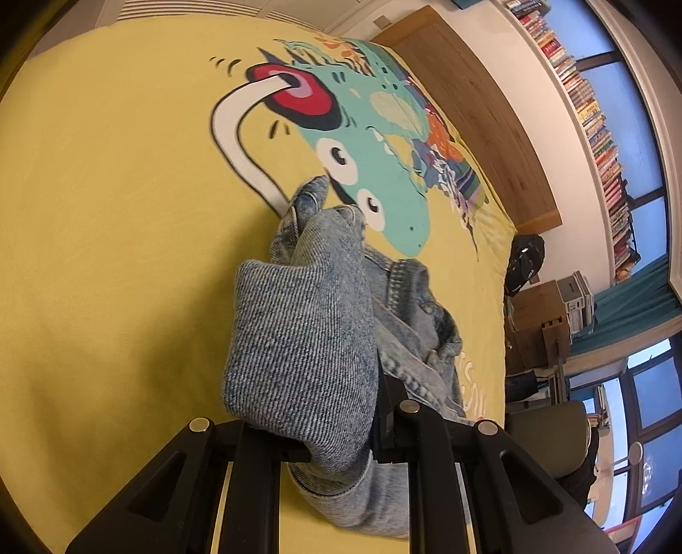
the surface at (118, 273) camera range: 5.2 inches.
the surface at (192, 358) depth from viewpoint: 6.2 inches.
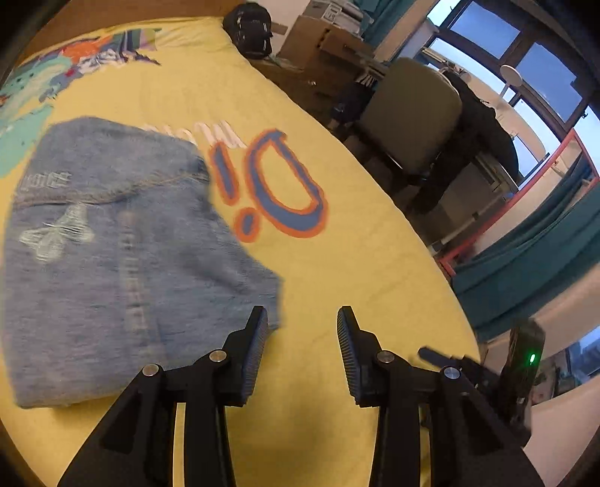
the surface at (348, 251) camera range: 12.2 inches.
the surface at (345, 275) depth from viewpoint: 11.3 inches.
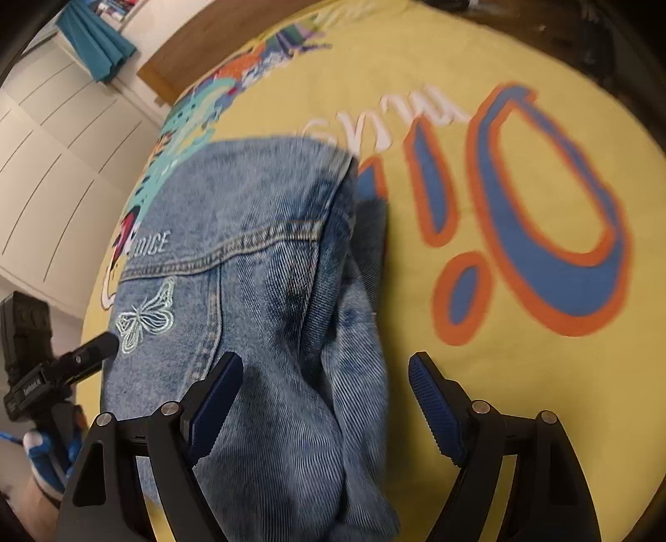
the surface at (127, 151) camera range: 42.0 inches.
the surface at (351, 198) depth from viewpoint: 5.4 inches.
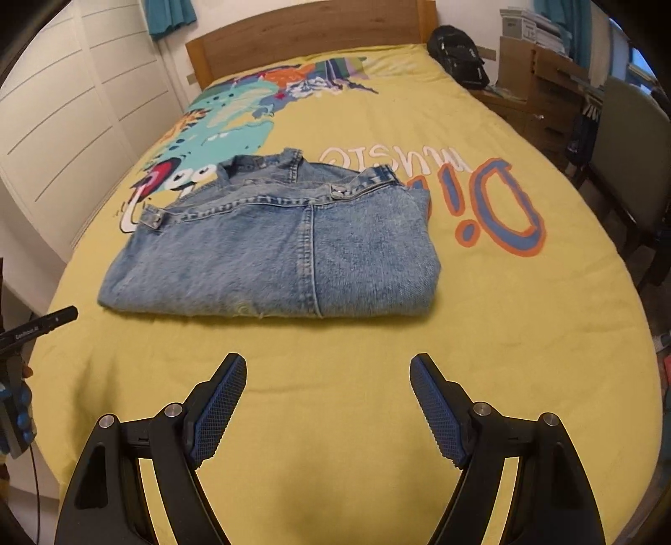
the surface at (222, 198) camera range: 14.4 inches.
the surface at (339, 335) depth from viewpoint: 9.7 inches.
